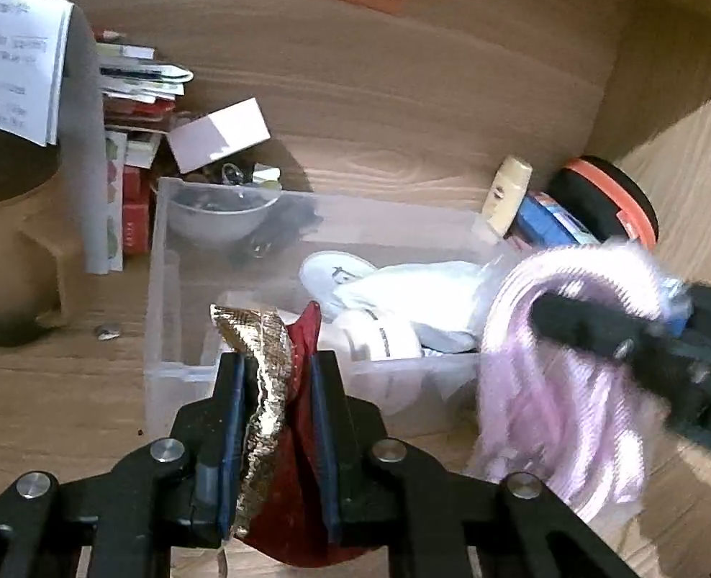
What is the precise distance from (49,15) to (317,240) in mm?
241

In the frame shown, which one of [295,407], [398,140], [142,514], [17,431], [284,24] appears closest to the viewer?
[142,514]

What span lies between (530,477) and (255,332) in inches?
2.99

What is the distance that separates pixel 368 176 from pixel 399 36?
146mm

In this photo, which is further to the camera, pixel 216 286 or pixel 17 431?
pixel 216 286

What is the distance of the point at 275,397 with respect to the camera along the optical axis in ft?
0.340

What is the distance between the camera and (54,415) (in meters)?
0.187

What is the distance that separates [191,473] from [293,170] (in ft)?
1.199

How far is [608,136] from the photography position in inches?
18.81

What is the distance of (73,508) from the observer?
0.059 meters

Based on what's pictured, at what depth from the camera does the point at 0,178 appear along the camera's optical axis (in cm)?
15.0

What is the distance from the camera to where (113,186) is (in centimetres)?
25.0

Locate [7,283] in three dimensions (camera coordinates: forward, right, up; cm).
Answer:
(17.7, -17.8, -0.1)

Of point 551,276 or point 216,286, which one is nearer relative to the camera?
point 551,276

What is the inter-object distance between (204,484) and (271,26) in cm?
35.4

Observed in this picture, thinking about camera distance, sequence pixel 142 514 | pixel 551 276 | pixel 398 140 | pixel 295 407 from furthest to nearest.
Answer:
1. pixel 398 140
2. pixel 551 276
3. pixel 295 407
4. pixel 142 514

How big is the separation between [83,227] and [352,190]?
267mm

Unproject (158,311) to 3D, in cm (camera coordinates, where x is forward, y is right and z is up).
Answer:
(17.2, -8.1, -1.0)

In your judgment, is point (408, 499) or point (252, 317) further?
point (252, 317)

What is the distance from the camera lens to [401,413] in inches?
9.14

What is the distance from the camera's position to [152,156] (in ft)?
0.839

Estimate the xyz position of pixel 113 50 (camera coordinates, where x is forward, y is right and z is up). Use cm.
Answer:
(24.0, -16.3, 16.5)

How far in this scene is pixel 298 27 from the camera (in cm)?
32.4
